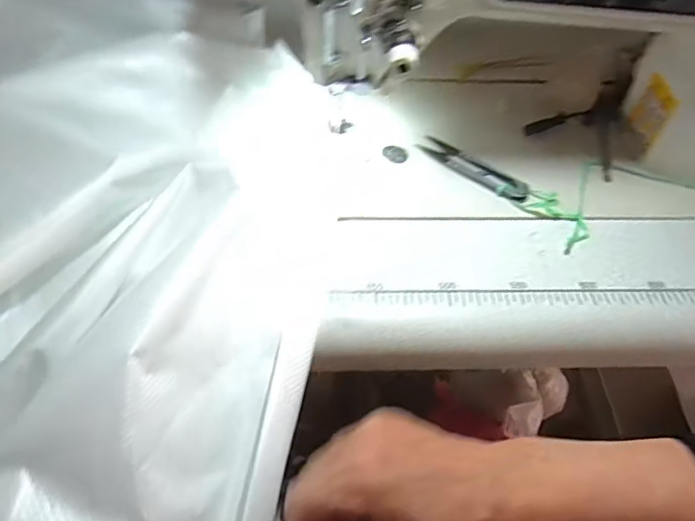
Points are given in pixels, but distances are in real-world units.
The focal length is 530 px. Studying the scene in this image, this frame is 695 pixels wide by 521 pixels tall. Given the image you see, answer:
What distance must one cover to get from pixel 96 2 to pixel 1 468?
14.17 inches

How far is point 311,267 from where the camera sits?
35.7 cm

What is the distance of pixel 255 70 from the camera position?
0.418 meters

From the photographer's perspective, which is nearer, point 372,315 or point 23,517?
point 23,517

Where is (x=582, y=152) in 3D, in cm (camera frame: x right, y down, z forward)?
(19.6, -9.0, 44.3)

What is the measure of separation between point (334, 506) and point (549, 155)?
0.342 meters

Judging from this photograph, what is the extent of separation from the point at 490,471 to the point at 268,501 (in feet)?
0.393

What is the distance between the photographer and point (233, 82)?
1.310ft

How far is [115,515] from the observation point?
0.772 ft

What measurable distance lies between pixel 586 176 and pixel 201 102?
30.2cm

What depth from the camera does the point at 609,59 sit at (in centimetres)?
49.1

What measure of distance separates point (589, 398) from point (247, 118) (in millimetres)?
758

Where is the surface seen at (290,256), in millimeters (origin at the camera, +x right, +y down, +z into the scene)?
(-38, -3, 355)

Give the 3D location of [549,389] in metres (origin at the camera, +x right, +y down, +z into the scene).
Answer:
(0.195, 0.124, 0.511)

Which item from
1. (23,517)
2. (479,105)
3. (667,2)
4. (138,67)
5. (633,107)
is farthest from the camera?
(479,105)

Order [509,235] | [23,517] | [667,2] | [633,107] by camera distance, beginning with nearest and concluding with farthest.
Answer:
[23,517] < [667,2] < [509,235] < [633,107]

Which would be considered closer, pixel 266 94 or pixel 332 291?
pixel 332 291

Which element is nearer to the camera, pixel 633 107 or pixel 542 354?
pixel 542 354

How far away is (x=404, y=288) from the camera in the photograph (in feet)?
1.187

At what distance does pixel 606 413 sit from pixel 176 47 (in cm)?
86.0

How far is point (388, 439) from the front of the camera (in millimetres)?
257

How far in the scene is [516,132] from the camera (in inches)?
18.47

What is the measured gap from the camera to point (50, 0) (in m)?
0.421
